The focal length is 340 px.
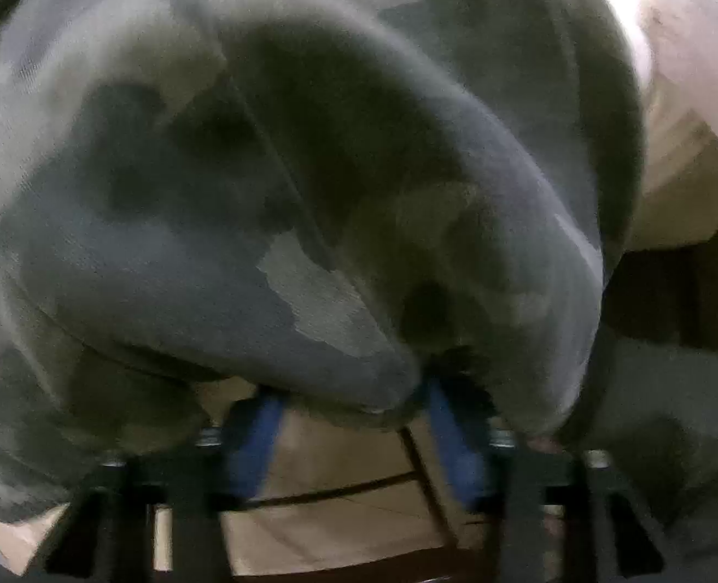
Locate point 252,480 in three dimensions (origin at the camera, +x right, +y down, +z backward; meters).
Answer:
(-0.026, 0.047, -0.072)

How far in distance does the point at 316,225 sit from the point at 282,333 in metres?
0.025

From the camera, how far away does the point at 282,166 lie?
2.54 inches

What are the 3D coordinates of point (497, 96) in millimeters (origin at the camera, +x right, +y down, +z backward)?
(34, -47, -67)

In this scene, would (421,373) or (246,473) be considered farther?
(421,373)

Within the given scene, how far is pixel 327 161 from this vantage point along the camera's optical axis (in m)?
0.064

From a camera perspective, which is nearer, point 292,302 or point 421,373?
point 292,302

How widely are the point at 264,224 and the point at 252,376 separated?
1.51 inches

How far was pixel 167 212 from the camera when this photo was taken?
0.063 m

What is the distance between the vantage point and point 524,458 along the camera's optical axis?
2.76 inches

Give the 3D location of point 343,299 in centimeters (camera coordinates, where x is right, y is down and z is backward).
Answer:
(-0.4, 0.2, -7.7)

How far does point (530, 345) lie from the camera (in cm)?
8.2

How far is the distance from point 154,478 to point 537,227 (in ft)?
0.357

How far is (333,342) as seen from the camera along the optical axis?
79 millimetres

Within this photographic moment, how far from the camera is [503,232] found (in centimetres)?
6.6

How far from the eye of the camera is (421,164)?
6.2cm

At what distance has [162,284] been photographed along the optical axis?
6.5cm

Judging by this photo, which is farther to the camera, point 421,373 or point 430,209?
point 421,373

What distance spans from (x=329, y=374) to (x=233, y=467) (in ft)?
0.112

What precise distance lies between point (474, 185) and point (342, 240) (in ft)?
0.100

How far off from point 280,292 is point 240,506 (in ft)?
0.176
